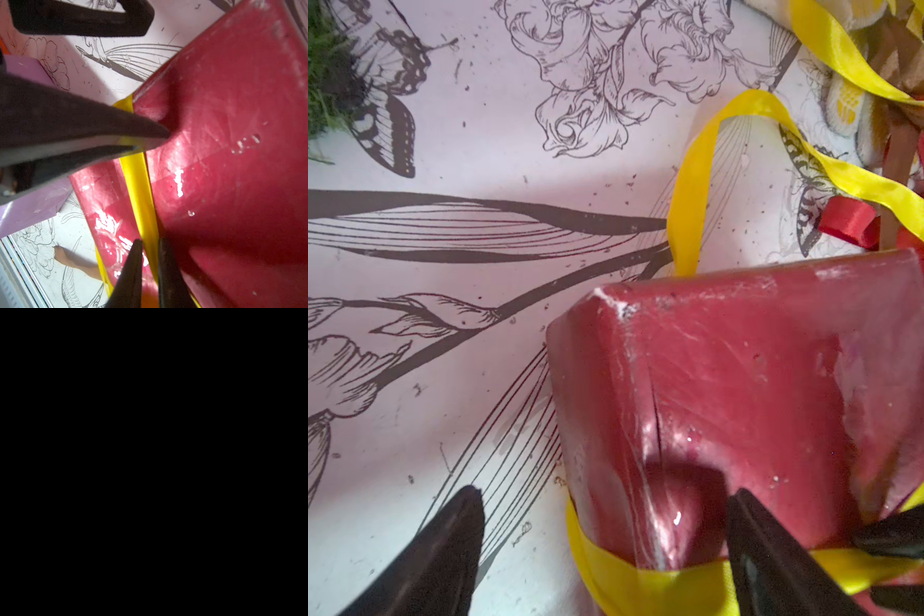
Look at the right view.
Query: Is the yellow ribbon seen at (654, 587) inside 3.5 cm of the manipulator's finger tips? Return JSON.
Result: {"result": true}
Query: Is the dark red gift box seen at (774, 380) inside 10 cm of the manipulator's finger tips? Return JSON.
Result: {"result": true}
